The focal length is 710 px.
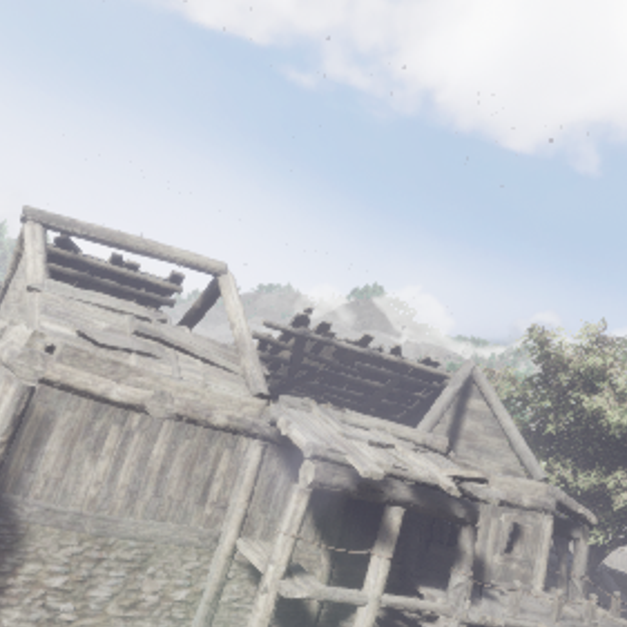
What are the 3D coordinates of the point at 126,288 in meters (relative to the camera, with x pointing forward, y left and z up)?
(20.16, 5.06, 0.55)

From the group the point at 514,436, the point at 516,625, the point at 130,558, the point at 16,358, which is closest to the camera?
the point at 16,358

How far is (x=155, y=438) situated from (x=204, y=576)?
315cm

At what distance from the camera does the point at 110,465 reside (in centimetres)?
1394

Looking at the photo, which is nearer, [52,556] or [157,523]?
[52,556]

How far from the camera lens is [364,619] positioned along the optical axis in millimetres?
13962

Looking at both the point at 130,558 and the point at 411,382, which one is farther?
the point at 411,382

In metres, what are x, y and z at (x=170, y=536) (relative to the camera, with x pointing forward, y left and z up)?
(14.41, 2.84, -4.58)

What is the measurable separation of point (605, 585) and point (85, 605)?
96.2ft

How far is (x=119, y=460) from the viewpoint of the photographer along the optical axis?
14.0 meters

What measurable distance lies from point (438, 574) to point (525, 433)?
562 inches

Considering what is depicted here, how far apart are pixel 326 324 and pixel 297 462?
21.7ft

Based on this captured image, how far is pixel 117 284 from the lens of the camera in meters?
20.1

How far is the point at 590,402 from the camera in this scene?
2375cm

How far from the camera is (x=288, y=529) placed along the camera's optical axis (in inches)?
523

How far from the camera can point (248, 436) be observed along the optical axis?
15294 millimetres

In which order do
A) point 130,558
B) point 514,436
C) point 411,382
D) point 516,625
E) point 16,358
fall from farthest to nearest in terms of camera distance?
1. point 411,382
2. point 514,436
3. point 516,625
4. point 130,558
5. point 16,358

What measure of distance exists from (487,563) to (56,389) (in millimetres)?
11911

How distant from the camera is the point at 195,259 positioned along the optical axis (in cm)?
1915

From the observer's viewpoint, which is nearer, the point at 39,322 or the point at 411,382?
the point at 39,322

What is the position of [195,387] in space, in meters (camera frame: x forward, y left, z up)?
(14.83, 2.38, -1.59)

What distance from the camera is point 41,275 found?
15762 mm

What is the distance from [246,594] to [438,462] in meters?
5.17
